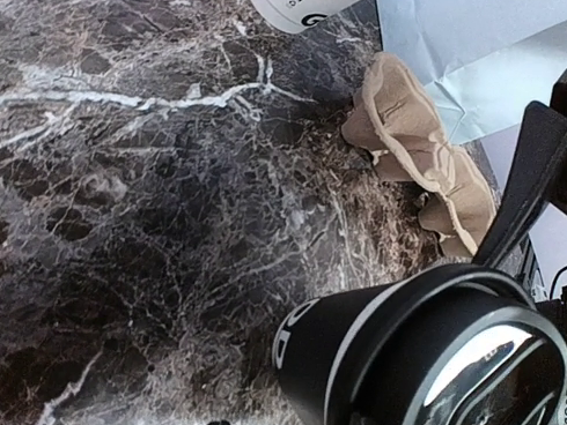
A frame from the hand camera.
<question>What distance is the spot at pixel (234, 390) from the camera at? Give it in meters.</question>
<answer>Estimated at 0.180 m.</answer>
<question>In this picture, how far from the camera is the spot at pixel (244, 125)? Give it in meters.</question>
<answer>Close to 0.231 m.</answer>
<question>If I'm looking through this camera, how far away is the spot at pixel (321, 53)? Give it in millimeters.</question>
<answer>309 mm from the camera.</answer>
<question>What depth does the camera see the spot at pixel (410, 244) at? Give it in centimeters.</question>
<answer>I'd estimate 31.8 cm.</answer>
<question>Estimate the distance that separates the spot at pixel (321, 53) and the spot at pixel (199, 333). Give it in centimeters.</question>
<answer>Around 23.9 cm, point to point.</answer>
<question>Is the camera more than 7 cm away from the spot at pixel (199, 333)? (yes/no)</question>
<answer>Yes</answer>
